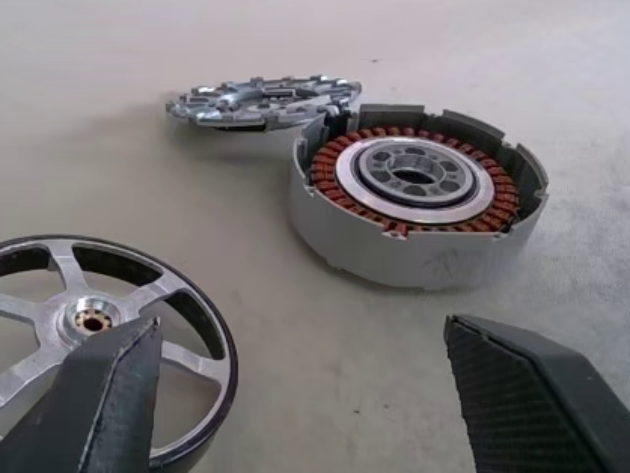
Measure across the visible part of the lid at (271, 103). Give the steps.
Physical size ≈ 8.4 cm
Edges: (166, 106), (351, 101)
Size in the image = √((351 − 166)² + (106 − 101)²) = 185 px
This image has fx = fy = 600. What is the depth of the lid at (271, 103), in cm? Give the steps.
Depth = focal length × physical size / size in the image = 600 × 8.4 / 185 = 27.2 cm
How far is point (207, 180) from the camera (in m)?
0.26
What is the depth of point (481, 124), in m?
0.25
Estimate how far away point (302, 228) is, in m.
0.22
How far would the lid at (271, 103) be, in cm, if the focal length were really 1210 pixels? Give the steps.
Depth = focal length × physical size / size in the image = 1210 × 8.4 / 185 = 54.9 cm
